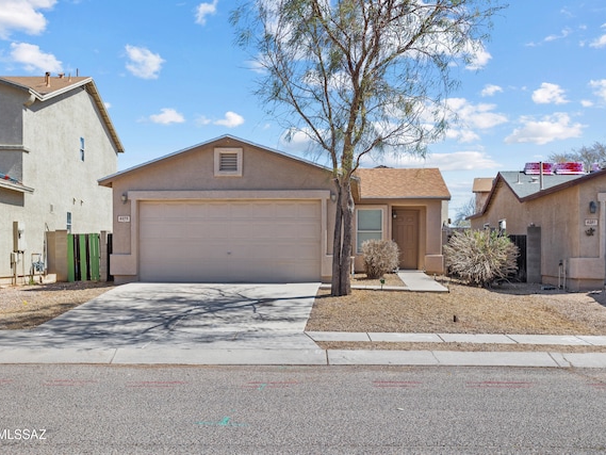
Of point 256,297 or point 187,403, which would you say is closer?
point 187,403

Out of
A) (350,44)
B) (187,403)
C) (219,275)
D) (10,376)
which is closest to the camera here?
(187,403)

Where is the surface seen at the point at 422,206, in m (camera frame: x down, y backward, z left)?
(-0.75, -18.97, -4.22)

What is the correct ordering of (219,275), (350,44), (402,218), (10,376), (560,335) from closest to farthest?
(10,376) < (560,335) < (350,44) < (219,275) < (402,218)

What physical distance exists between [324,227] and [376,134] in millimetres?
3622

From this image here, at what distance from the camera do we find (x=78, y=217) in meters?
21.4

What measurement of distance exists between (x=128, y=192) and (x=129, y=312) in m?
4.90

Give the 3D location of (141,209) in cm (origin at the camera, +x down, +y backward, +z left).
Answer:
(-51, -1492, 454)

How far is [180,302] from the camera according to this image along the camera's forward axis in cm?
1194

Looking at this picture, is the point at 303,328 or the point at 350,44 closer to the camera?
the point at 303,328

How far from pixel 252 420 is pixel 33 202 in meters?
15.3

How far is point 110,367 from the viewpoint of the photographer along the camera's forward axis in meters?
7.31

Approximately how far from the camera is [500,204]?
76.9ft

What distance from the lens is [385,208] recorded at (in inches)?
740

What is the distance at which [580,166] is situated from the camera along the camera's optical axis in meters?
22.6

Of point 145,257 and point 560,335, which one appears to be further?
point 145,257

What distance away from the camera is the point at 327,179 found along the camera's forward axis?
14.1 meters

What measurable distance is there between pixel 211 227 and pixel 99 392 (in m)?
8.96

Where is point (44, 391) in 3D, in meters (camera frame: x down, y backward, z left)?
(1.86, -6.02, 2.94)

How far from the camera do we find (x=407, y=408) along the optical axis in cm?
550

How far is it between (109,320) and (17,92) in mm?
10349

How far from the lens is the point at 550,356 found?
26.0 ft

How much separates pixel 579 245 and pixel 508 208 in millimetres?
7856
